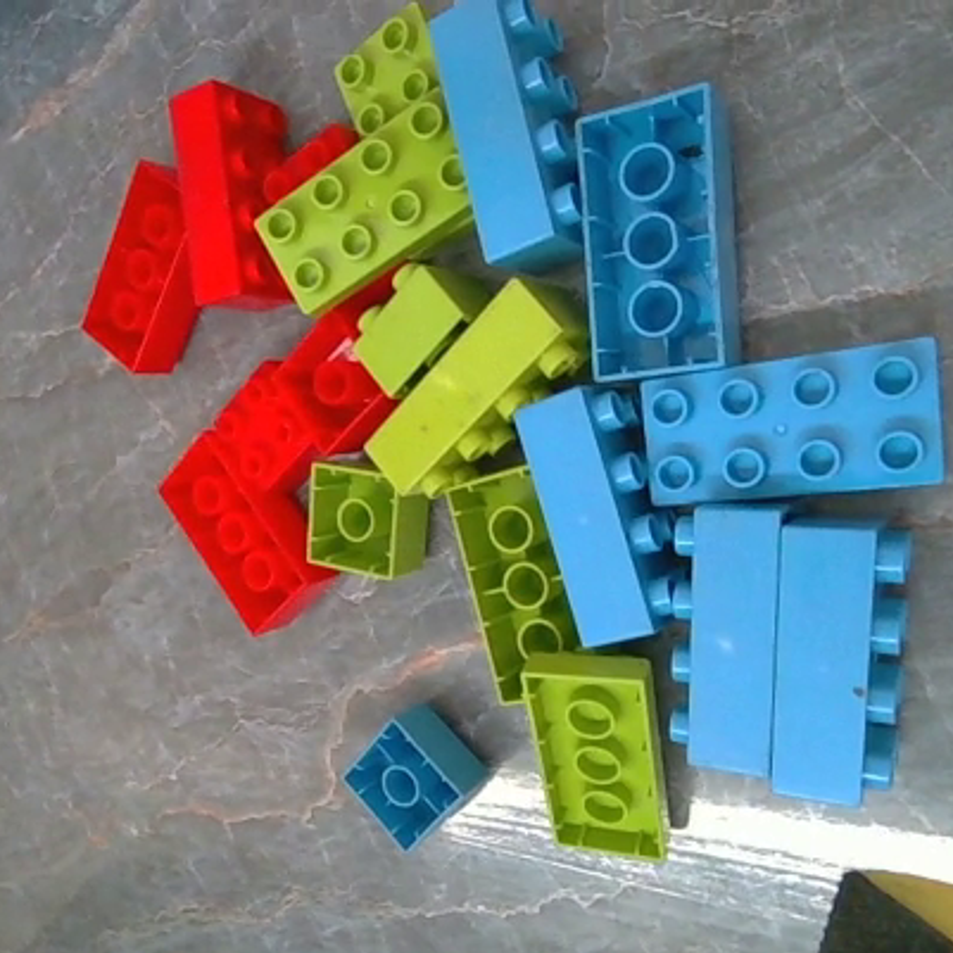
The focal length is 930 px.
1. Quick question: the light-blue brick at 578,433 or the red lego at 141,319, which is farther from the gripper's fingertips?
The red lego
2. which way does the red lego at 141,319 need to move to get to the lime brick at 595,718? left or right?
Right
3. Does the lime brick at 595,718 need to move down or up in the image so that it reaches the red lego at 141,319?
Up
